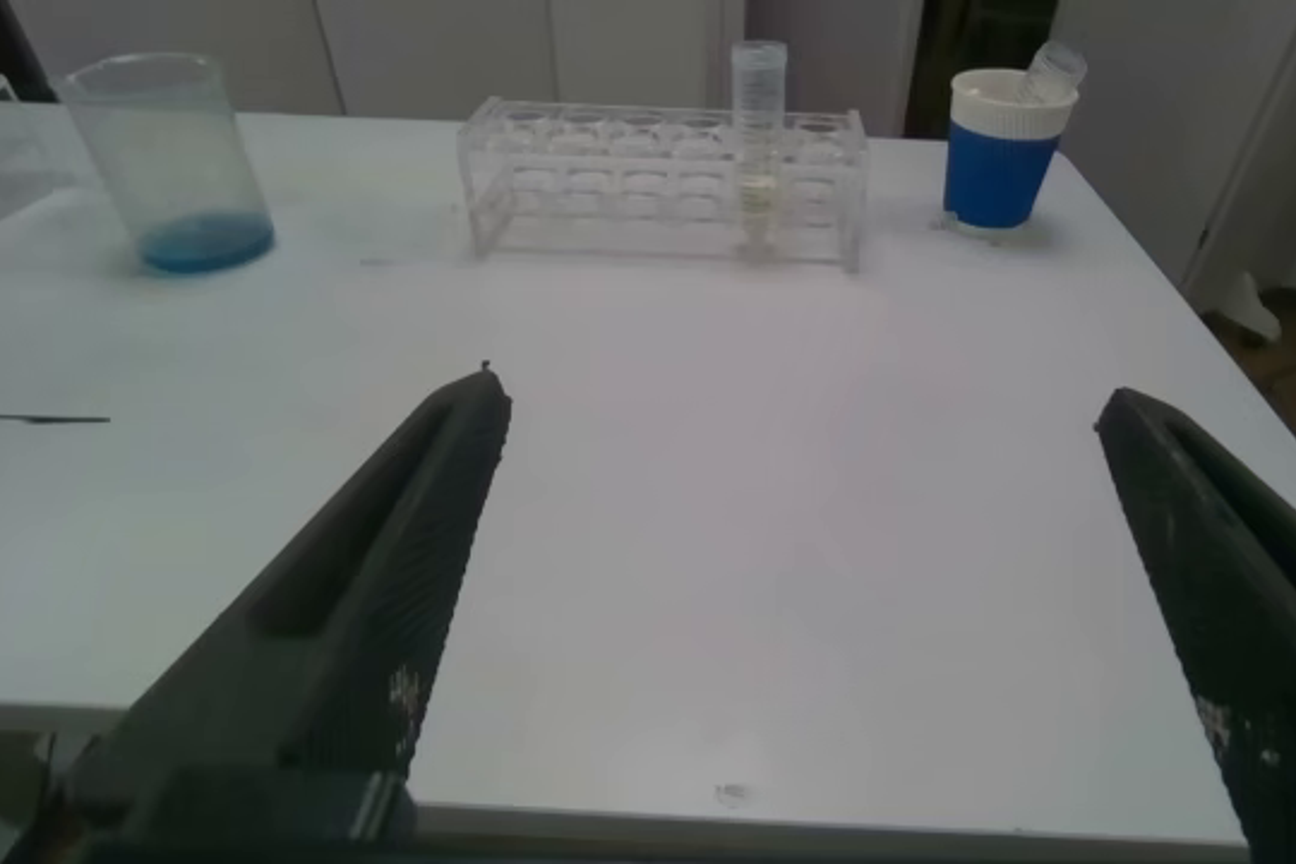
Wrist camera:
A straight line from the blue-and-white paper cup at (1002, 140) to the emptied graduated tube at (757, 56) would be 6.4 in long.
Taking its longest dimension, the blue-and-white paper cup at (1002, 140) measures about 3.9 in.
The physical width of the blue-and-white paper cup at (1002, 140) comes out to 2.5 in.
